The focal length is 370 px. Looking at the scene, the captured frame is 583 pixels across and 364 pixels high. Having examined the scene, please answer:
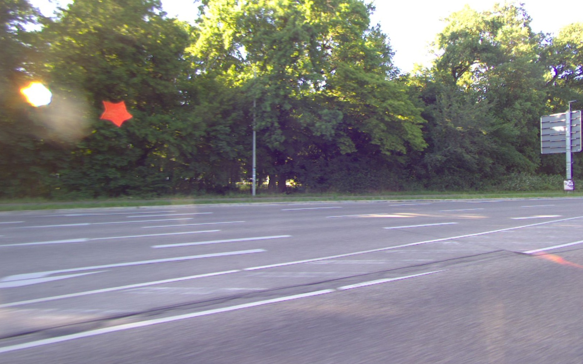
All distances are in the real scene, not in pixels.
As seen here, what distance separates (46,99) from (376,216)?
57.7ft

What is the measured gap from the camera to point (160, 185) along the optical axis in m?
23.1

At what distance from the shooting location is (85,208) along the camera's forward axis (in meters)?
14.9

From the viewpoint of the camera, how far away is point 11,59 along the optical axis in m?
18.5

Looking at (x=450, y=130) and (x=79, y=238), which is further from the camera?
(x=450, y=130)

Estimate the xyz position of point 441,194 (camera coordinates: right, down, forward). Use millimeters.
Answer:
(9514, 751, 22981)

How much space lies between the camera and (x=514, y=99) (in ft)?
111

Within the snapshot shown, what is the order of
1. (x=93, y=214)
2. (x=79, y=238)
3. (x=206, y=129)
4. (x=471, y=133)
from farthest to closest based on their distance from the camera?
(x=471, y=133), (x=206, y=129), (x=93, y=214), (x=79, y=238)

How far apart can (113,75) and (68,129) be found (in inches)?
134

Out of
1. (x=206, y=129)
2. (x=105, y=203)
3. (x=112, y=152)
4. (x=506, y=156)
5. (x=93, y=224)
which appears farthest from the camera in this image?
(x=506, y=156)

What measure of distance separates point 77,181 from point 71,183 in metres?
0.35

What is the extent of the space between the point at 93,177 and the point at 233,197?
822 centimetres

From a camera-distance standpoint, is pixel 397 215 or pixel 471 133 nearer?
pixel 397 215

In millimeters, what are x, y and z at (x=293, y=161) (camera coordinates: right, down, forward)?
(131, -1401, 26430)

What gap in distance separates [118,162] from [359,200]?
1424 cm

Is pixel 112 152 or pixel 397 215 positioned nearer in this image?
pixel 397 215

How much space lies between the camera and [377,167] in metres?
27.3

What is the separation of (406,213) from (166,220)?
818 cm

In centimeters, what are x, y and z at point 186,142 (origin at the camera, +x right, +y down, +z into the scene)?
(-598, -216, 2145)

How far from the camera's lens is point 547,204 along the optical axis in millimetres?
18207

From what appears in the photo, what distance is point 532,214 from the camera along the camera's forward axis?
525 inches

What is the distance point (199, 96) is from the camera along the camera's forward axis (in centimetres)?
2219

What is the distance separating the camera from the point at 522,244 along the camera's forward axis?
766cm
